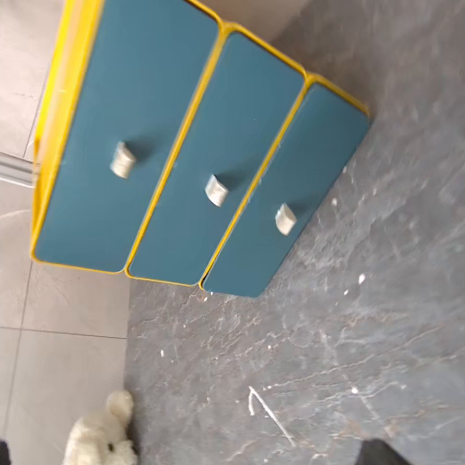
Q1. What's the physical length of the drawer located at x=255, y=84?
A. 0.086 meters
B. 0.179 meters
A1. B.

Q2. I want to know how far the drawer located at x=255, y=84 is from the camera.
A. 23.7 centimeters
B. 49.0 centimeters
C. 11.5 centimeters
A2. A.

